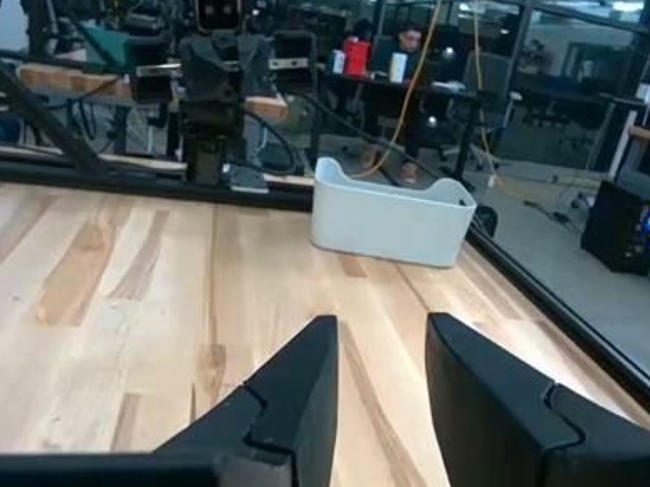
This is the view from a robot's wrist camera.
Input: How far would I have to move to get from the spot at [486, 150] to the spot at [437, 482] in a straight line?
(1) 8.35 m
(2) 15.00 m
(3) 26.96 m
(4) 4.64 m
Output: (4) 4.64 m
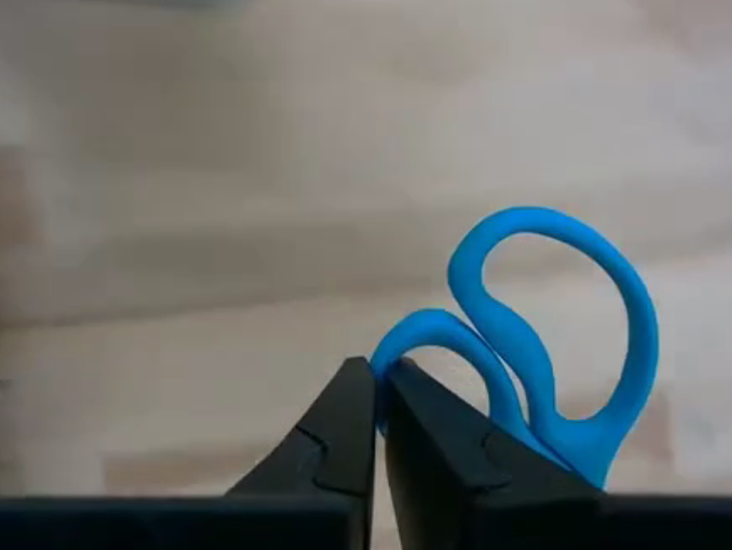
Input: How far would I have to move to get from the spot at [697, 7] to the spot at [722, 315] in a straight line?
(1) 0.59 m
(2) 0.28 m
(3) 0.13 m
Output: (3) 0.13 m
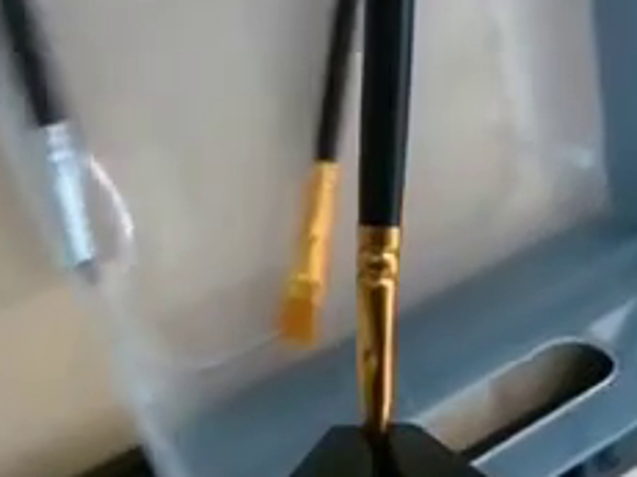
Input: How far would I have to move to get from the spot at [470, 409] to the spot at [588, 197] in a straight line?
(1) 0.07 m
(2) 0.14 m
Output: (1) 0.07 m
